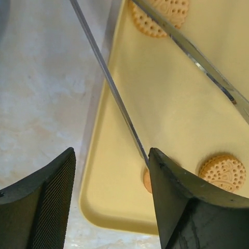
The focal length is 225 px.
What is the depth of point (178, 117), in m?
0.221
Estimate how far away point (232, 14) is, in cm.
19.5
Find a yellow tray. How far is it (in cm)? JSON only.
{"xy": [199, 114], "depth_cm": 22.2}
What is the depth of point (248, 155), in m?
0.239
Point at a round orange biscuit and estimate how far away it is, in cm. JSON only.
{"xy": [223, 173], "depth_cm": 23.1}
